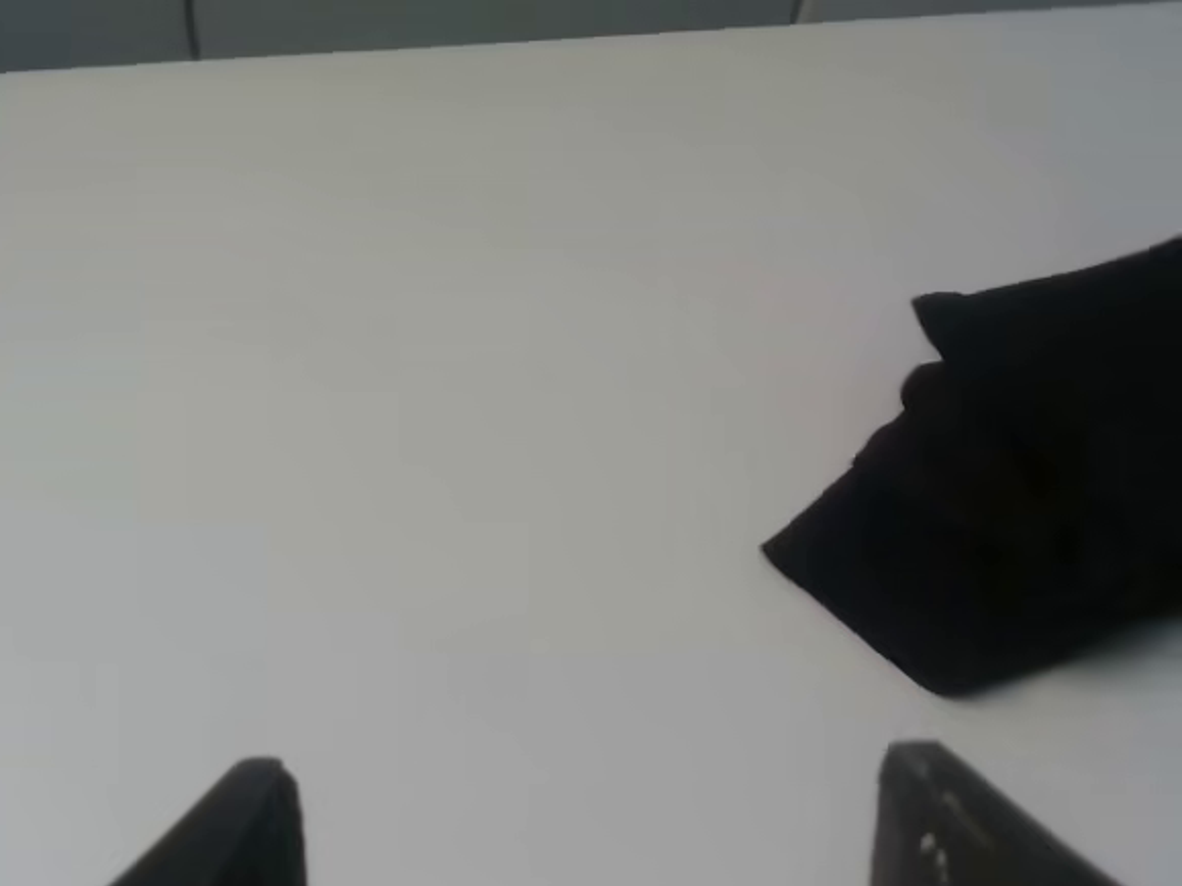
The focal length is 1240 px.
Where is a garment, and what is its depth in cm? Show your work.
Position in the image: (999, 531)
Edge pixels: (949, 294), (1034, 669)
Apparent size = sqrt((1034 - 949)^2 + (669 - 294)^2) = 385 px
True size: about 13.2 cm
Distance = focal length * true size / apparent size = 1240 * 13.2 / 385 = 42.5 cm
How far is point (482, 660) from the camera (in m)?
0.409
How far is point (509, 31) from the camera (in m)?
0.698
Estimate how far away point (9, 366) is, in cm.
47.9
